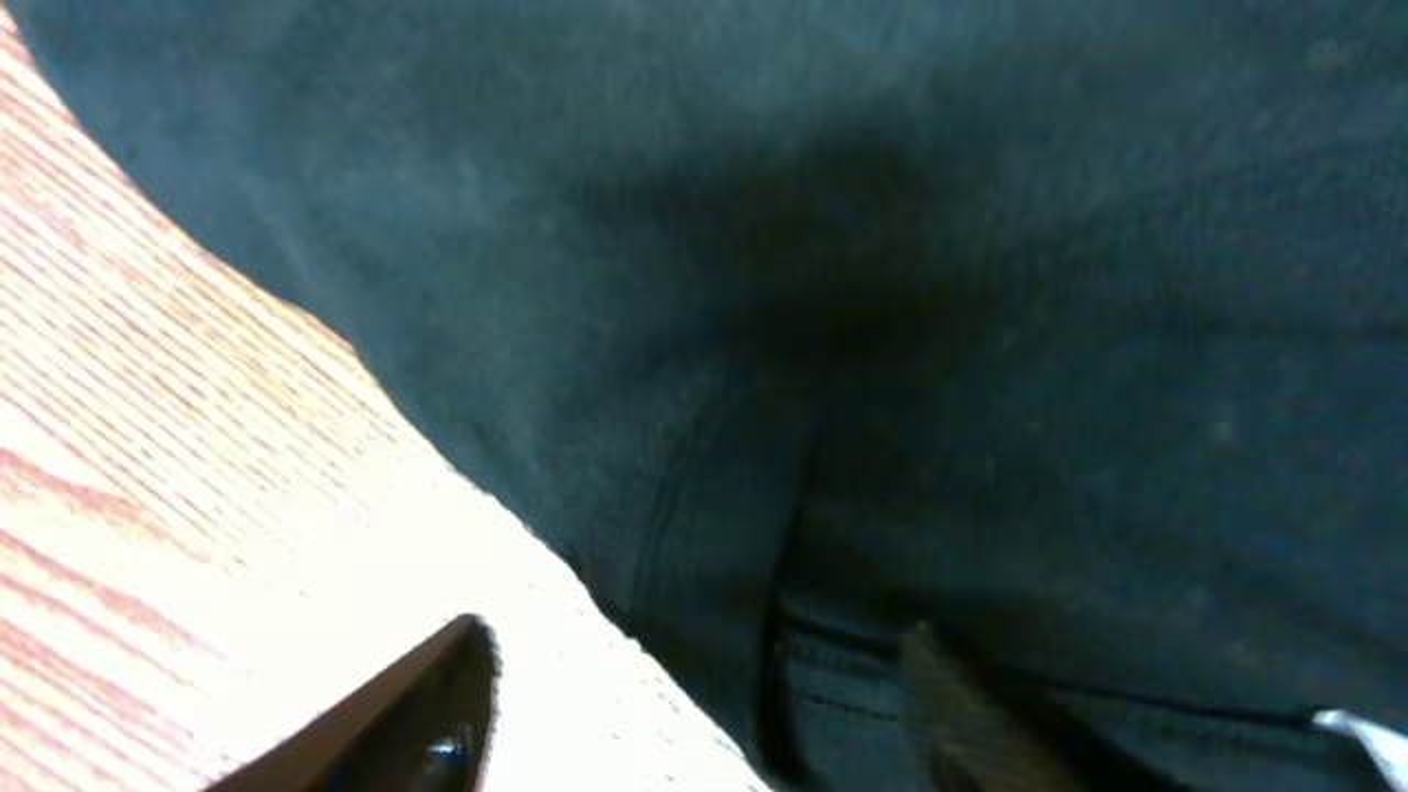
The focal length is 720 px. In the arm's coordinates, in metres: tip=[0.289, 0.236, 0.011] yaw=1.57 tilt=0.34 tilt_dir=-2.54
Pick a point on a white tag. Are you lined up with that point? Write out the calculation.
White tag: pixel (1332, 718)
Going straight down, the gripper lands at: (706, 630)
Error right in the picture ~ 0.082 m
Error up in the picture ~ -0.006 m
Picture right, in the arm's axes = (cos(yaw), sin(yaw)) = (cos(1.57), sin(1.57)) = (0.001, 1.000)
Picture up, in the arm's axes = (-sin(yaw), cos(yaw)) = (-1.000, 0.001)
Move = error right * picture right + error up * picture up = 0.082 * (0.001, 1.000) + (-0.006) * (-1.000, 0.001) = (0.006, 0.082) m
New position = tip + move = (0.289, 0.236) + (0.006, 0.082) = (0.295, 0.318) m
Length of the move = sqrt(0.006**2 + 0.082**2) = 0.082 m
Lined up (within 0.02 m)? 0.082 >= 0.02, so no
